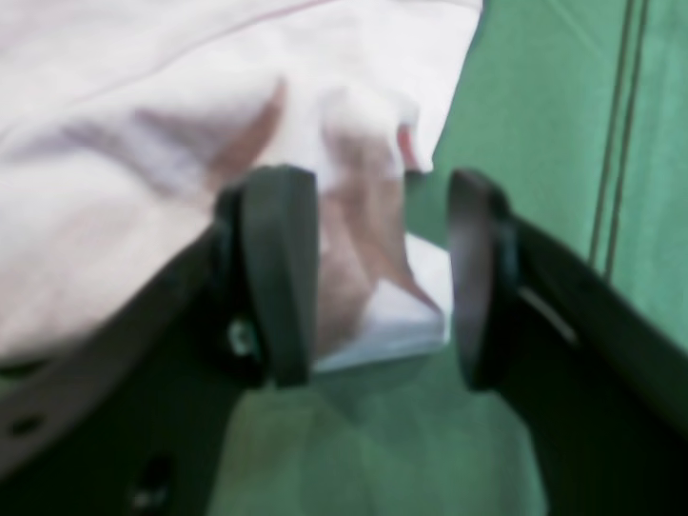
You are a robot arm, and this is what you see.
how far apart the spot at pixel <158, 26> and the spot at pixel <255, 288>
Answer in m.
About 0.155 m, straight-line.
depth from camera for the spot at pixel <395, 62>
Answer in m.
The depth is 0.190 m.
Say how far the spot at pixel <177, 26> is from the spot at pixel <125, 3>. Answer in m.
roughly 0.024 m
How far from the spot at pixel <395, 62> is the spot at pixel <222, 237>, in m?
Roughly 0.125 m.
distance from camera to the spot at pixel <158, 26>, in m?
Approximately 0.202 m.
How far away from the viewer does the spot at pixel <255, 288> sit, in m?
It's 0.091 m away.
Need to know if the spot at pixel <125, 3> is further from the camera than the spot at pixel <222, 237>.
yes
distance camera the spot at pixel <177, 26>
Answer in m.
Close to 0.201 m.
